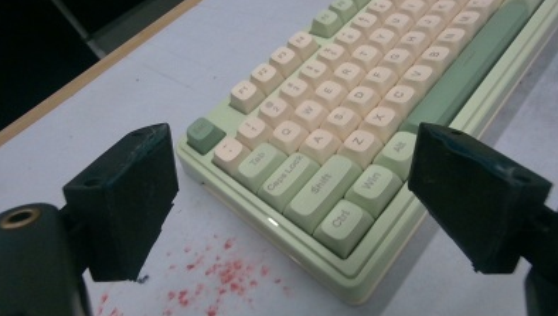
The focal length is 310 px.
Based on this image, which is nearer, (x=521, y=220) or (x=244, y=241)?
(x=521, y=220)

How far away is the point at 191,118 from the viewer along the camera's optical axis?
0.863 ft

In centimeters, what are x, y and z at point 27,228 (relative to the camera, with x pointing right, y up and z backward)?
(-5.1, -1.4, -6.1)

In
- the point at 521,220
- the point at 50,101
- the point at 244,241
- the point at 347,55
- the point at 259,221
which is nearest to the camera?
the point at 521,220

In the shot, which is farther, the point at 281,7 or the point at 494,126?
the point at 281,7

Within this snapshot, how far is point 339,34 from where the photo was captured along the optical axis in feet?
0.69

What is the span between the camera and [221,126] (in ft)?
0.65

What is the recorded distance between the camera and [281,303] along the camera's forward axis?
5.77 inches

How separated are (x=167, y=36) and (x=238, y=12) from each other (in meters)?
0.10

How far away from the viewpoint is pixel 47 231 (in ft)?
0.20

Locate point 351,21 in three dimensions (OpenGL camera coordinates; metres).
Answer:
(0.054, 0.100, -0.227)

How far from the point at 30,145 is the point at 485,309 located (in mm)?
401

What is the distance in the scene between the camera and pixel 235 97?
0.20m

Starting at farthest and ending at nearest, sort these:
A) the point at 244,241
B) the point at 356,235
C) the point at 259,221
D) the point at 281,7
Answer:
the point at 281,7, the point at 244,241, the point at 259,221, the point at 356,235

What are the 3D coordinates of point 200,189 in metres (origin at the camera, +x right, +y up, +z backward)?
(-0.053, -0.021, -0.209)

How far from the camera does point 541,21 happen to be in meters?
0.18

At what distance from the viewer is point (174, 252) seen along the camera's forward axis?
0.18m

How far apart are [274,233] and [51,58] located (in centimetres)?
171.6

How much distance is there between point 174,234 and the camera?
19.1 centimetres

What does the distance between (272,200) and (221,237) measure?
0.161 feet

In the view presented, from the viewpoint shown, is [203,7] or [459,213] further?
[203,7]

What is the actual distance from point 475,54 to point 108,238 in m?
0.20

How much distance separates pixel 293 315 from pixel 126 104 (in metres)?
0.27
